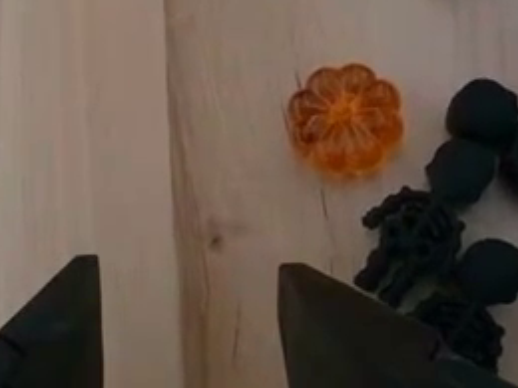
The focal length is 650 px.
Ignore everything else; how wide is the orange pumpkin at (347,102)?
I'd put it at 2.2 cm.
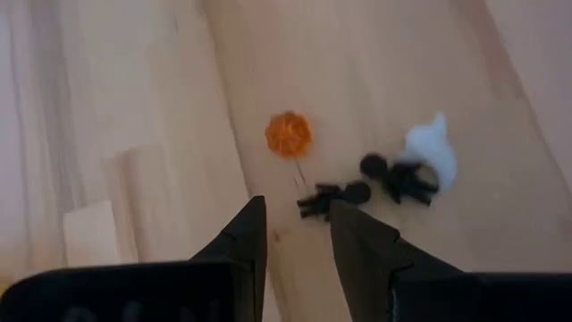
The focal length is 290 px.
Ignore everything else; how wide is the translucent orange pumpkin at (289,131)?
I'd put it at 2.3 cm.
